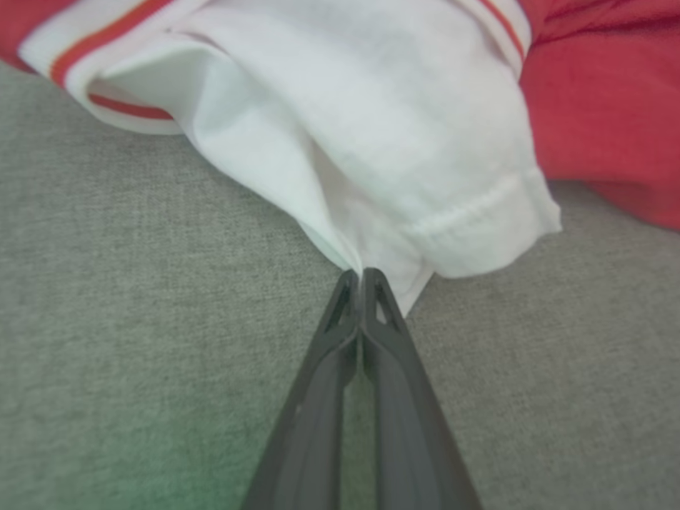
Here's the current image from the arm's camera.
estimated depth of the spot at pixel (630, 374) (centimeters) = 10.2
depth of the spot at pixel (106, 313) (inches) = 3.9
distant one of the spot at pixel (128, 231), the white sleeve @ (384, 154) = spot at pixel (128, 231)
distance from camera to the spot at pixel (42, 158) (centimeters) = 12.1
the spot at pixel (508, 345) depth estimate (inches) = 4.0
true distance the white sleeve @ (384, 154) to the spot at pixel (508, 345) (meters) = 0.069
